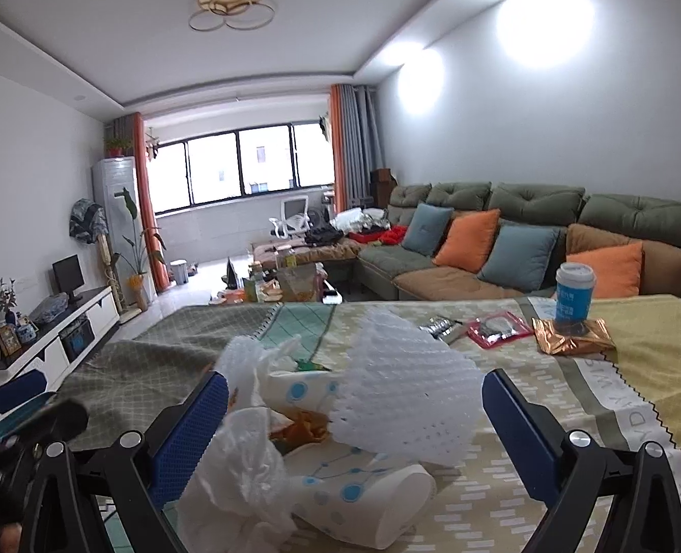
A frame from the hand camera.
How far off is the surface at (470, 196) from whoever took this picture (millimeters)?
1995
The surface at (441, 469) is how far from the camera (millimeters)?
176
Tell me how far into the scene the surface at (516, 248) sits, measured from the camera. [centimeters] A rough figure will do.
138
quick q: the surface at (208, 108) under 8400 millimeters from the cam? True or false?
true
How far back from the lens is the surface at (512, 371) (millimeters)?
267
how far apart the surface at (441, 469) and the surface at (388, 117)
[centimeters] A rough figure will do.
391
